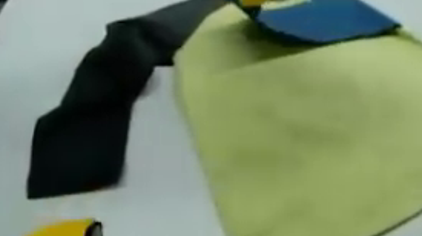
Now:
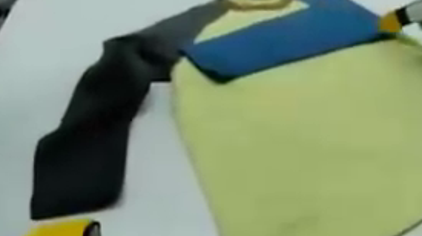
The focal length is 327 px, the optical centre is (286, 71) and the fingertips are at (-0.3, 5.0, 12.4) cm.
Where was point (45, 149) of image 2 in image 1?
[44, 128]
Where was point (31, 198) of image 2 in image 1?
[28, 178]
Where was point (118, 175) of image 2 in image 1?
[119, 157]
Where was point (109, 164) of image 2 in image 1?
[109, 146]
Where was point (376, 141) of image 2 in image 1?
[376, 132]
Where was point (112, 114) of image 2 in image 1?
[114, 96]
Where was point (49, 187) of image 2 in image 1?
[47, 167]
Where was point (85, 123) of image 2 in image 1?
[86, 103]
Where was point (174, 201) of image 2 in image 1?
[175, 184]
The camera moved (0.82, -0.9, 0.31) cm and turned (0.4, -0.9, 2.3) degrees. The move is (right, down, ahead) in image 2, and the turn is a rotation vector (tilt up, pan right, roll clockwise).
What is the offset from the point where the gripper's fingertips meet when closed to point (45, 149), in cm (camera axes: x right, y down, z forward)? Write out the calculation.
In image 1: (44, 128)
Lens distortion: too large to triangulate
Depth ≈ 22.7 cm
Right of the camera ≈ -21.5 cm
Down from the camera ≈ 6.9 cm
From the fingertips = (right, down, depth) - fingertips = (-21.5, 6.9, 22.7) - (-0.3, 5.0, 12.4) = (-21.2, 1.9, 10.3) cm
Between the fingers? no
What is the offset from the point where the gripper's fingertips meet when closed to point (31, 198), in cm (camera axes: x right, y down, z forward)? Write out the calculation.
In image 1: (28, 178)
Lens distortion: too large to triangulate
Depth ≈ 19.4 cm
Right of the camera ≈ -21.1 cm
Down from the camera ≈ 10.5 cm
From the fingertips = (right, down, depth) - fingertips = (-21.1, 10.5, 19.4) - (-0.3, 5.0, 12.4) = (-20.8, 5.5, 7.0) cm
Between the fingers? no
